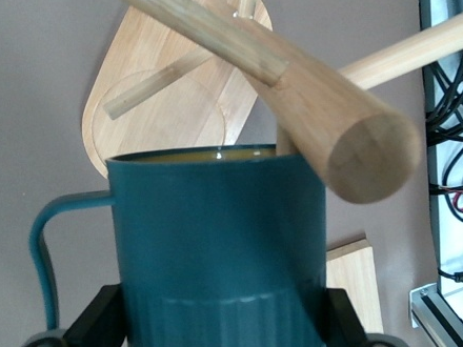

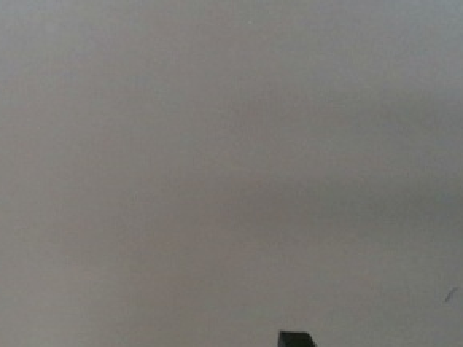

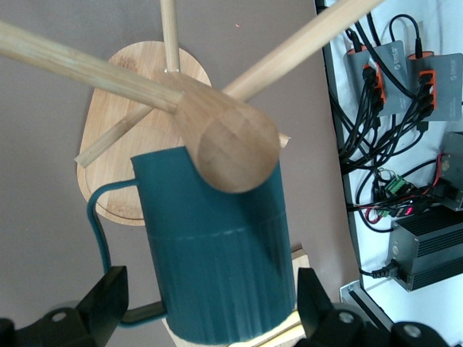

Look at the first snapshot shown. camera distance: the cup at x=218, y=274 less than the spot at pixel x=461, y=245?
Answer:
Yes.
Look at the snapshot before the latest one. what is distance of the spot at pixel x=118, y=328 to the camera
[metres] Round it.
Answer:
0.67 m or so.
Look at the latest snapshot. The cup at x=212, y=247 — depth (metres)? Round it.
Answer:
Approximately 0.14 m.
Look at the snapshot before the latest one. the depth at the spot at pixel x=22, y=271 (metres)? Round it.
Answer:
It's 0.65 m away.
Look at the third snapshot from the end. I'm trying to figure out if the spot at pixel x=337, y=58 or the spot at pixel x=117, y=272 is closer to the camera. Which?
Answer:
The closer one is the spot at pixel x=337, y=58.
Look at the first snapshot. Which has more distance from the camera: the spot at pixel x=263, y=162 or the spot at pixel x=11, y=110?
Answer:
That would be the spot at pixel x=11, y=110.
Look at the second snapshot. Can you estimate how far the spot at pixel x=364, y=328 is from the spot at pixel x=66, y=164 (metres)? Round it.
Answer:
approx 0.36 m
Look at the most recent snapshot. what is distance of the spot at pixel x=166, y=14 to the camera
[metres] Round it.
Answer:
0.27 m or so.
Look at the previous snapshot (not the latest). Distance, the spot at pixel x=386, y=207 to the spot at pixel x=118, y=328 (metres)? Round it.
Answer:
0.31 m or so.
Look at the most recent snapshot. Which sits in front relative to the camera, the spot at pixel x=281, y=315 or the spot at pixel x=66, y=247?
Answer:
The spot at pixel x=281, y=315 is the nearer one.
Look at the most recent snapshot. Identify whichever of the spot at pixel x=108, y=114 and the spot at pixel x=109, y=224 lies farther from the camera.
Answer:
The more distant is the spot at pixel x=109, y=224.
